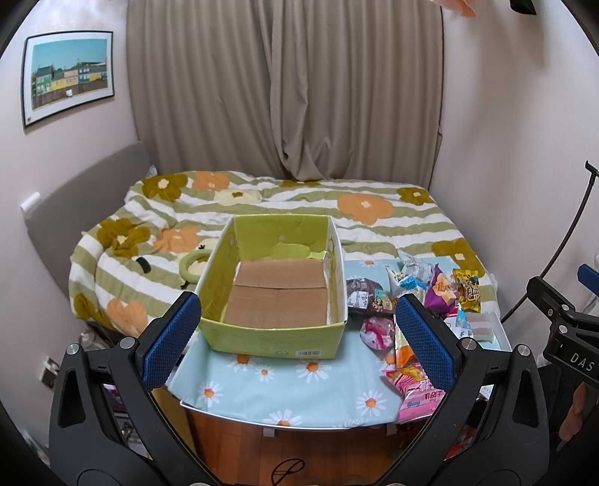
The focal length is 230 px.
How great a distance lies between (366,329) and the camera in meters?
0.401

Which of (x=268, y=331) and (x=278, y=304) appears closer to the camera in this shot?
(x=268, y=331)

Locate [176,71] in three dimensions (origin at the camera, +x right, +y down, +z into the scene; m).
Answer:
(-0.818, -1.050, 1.104)

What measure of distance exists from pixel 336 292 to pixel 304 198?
0.864m

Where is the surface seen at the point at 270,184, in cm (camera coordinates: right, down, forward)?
(-18.0, -28.5, 143.1)

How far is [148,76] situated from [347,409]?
6.247 feet

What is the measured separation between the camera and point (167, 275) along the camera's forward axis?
31.52 inches

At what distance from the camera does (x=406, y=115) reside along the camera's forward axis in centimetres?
132.3

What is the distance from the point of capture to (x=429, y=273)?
18.59 inches

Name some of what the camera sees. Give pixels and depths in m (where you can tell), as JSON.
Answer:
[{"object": "daisy-print cloth", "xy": [292, 385], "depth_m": 0.335}, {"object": "striped flower quilt", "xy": [300, 202], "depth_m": 1.219}, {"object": "yellow-green cardboard box", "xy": [228, 277], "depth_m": 0.506}, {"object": "wooden floor", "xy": [262, 449]}]

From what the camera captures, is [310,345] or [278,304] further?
[278,304]

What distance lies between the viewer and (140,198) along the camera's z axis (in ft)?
3.361

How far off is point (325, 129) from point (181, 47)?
45.30 inches

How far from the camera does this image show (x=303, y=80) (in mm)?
1100

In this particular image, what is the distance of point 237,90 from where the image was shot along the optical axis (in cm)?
124.2

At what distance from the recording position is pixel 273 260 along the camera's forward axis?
0.597 m

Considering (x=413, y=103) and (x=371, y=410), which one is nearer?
(x=371, y=410)

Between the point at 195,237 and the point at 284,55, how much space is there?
112.2cm
